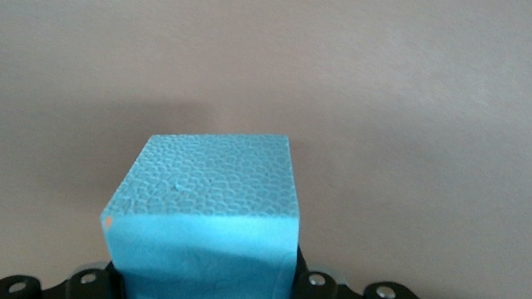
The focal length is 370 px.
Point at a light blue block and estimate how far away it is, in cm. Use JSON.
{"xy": [200, 221], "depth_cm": 10.8}
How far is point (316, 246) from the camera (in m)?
0.257
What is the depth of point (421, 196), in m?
0.252
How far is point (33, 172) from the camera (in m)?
0.236
